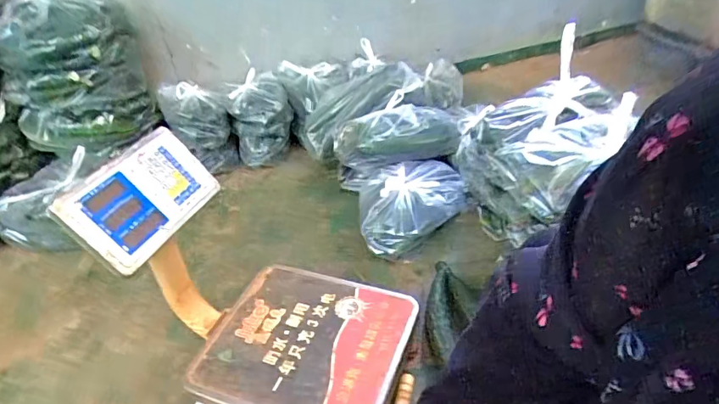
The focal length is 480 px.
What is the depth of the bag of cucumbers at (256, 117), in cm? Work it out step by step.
Edges: (251, 67), (276, 160)
Real size ≈ 27.7 cm
Apparent size = sqrt((276 - 251)^2 + (160 - 67)^2) = 96 px
Distance from the camera = focal length * real size / apparent size = 480 * 27.7 / 96 = 138.5 cm
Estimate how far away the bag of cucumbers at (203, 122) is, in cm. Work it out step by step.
Edges: (181, 82), (219, 173)
Real size ≈ 27.9 cm
Apparent size = sqrt((219 - 181)^2 + (173 - 82)^2) = 99 px
Distance from the camera = focal length * real size / apparent size = 480 * 27.9 / 99 = 135.3 cm
